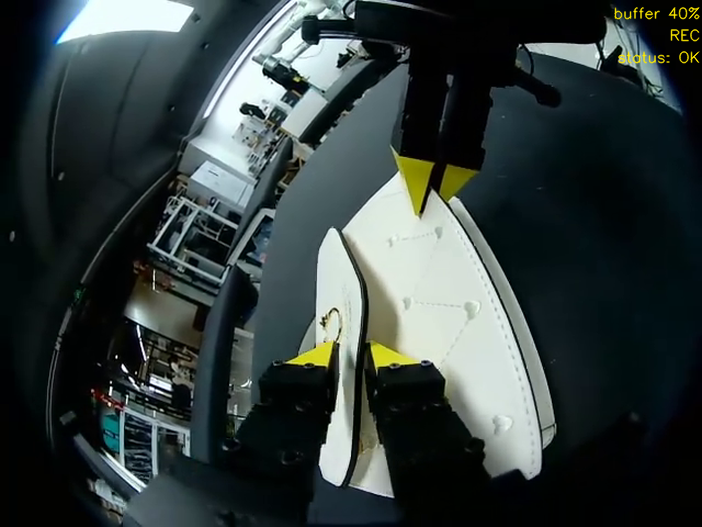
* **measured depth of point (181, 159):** 4.2 metres
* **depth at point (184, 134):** 3.9 metres
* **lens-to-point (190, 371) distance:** 4.0 metres
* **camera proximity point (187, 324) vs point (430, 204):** point (430, 204)
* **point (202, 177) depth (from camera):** 3.9 metres
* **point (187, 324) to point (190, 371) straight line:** 1.3 metres
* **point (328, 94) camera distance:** 1.4 metres
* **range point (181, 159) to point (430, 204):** 6.3 metres
